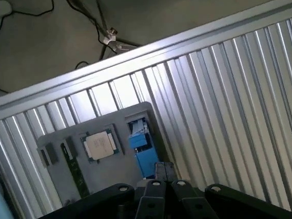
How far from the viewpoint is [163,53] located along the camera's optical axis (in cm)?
34.0

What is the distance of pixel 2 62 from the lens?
3.765 feet

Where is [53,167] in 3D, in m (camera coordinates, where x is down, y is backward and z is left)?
(0.101, -0.355, 0.161)

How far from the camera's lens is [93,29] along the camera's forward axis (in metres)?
1.13

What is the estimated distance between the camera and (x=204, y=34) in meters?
0.34

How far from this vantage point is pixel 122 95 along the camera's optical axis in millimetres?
348

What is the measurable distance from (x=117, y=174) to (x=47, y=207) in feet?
0.48

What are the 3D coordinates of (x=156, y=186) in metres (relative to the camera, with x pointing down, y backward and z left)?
(0.040, -0.106, -0.006)

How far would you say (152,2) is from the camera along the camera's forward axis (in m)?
1.11

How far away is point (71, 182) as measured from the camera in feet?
1.17

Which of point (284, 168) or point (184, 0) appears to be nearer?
point (284, 168)

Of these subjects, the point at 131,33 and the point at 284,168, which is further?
the point at 131,33

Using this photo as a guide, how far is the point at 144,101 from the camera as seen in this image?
13.71 inches

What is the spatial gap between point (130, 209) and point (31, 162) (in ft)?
1.08

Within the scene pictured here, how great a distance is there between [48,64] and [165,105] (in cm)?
102.0

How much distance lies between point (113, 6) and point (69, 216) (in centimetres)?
121.5

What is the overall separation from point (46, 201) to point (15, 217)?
2.35 inches

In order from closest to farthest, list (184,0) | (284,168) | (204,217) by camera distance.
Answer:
(204,217), (284,168), (184,0)

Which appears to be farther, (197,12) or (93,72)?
(197,12)

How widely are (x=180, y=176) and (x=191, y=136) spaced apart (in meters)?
0.07

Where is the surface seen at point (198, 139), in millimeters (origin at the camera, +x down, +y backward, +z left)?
(53, -355, -92)

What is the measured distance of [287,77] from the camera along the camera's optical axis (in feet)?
1.13

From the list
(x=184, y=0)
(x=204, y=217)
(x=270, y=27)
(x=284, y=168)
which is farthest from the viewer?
(x=184, y=0)
